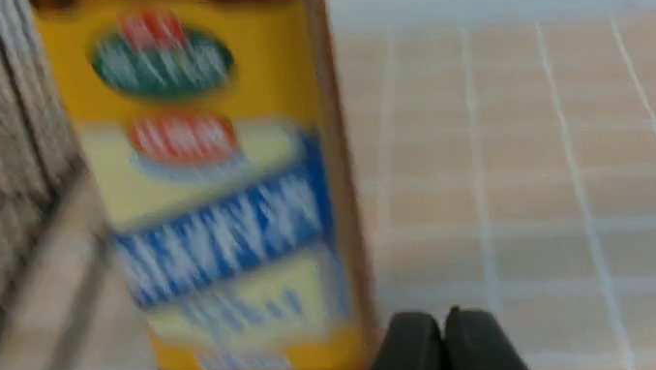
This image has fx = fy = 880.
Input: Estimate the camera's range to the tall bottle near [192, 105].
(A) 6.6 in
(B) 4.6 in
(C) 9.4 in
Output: C
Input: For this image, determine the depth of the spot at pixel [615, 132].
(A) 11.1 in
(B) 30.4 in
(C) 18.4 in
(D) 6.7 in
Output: C
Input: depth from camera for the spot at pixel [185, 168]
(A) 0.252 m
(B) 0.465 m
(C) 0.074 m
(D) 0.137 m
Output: A
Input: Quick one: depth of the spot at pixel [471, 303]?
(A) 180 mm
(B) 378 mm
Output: B
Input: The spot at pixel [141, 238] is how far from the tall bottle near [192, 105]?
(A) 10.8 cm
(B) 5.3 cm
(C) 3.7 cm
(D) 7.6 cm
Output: B
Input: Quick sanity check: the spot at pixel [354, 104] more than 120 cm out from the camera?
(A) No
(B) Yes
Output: A
